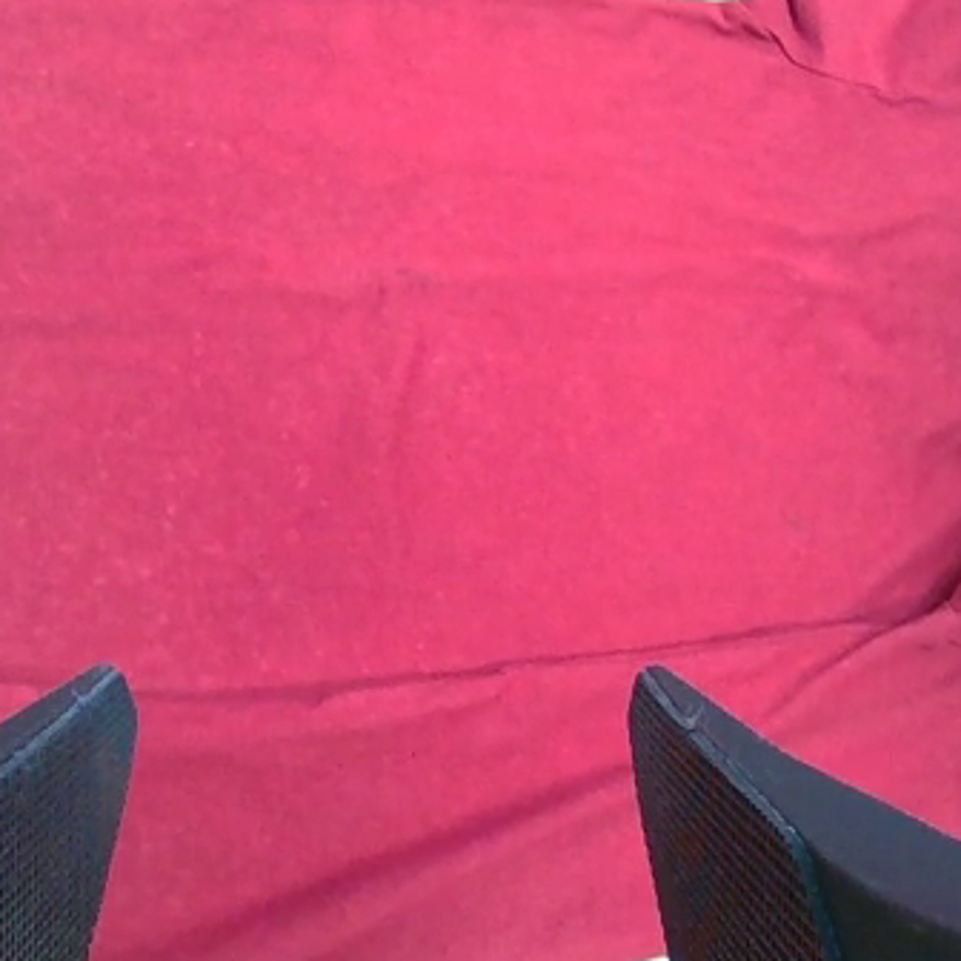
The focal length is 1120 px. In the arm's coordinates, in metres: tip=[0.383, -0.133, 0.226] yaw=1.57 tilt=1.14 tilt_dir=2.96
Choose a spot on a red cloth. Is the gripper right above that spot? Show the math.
Red cloth: at (373, 361)
Spot straight below the gripper: (156, 755)
Offset right in the image ≈ 0.067 m
Offset up in the image ≈ 0.134 m
Image right, in the arm's axes = (cos(yaw), sin(yaw)) = (cos(1.57), sin(1.57)) = (0.001, 1.000)
Image up, in the arm's axes = (-sin(yaw), cos(yaw)) = (-1.000, 0.001)
Move = offset right × image right + offset up × image up = 0.067 × (0.001, 1.000) + 0.134 × (-1.000, 0.001) = (-0.134, 0.067) m
Target = tip + move = (0.383, -0.133) + (-0.134, 0.067) = (0.249, -0.066) m
Distance to move = √((-0.134)² + 0.067²) = 0.150 m
Lined up (within 0.02 m)? 0.150 ≥ 0.02, so no
